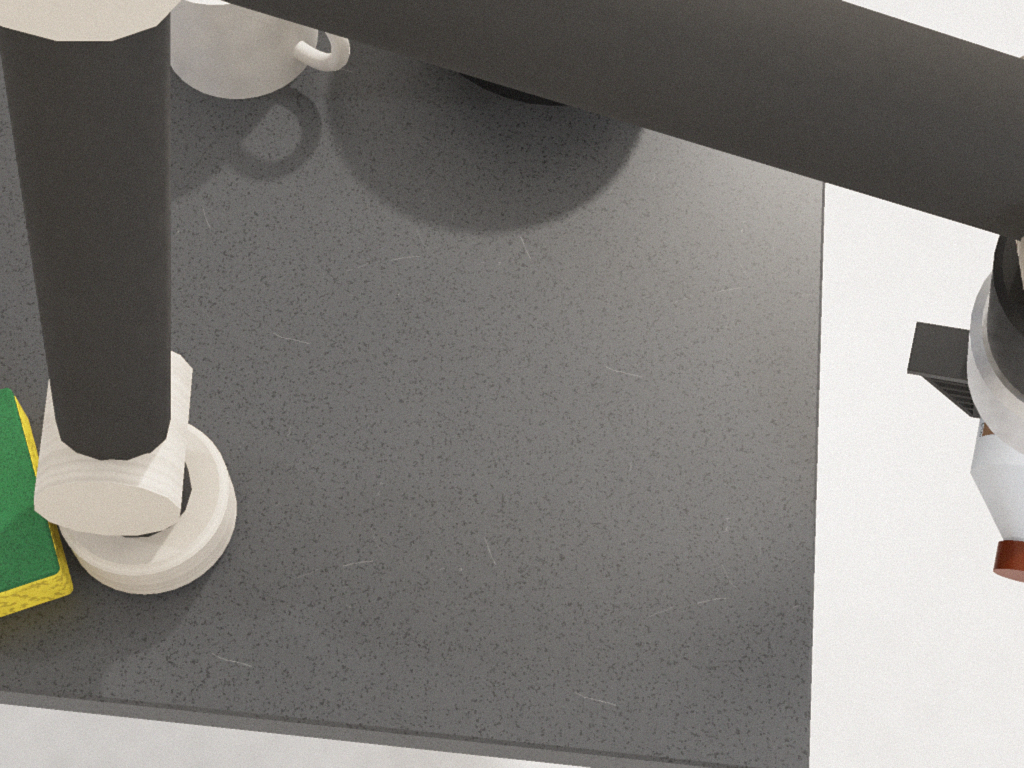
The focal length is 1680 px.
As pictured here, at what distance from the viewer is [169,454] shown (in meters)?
0.736

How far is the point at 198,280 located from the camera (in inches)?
35.55

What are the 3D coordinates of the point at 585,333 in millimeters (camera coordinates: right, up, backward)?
(39, 27, -892)

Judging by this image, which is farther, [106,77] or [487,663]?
[487,663]

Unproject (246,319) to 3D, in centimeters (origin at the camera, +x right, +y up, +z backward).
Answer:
(-14.1, 3.4, -89.3)

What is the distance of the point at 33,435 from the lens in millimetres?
862

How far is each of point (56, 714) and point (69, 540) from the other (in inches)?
34.75

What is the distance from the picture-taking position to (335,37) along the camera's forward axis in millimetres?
903

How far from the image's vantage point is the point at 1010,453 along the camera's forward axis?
0.728 metres

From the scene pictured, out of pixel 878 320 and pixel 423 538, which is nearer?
pixel 423 538

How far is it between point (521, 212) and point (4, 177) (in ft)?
0.944

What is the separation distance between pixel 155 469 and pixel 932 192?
390 millimetres

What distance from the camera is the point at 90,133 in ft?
1.640

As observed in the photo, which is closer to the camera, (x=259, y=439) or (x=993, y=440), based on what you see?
(x=993, y=440)

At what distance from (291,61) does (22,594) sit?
33.6 cm

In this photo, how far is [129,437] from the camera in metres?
0.701

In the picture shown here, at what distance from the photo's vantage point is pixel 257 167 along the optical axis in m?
0.935
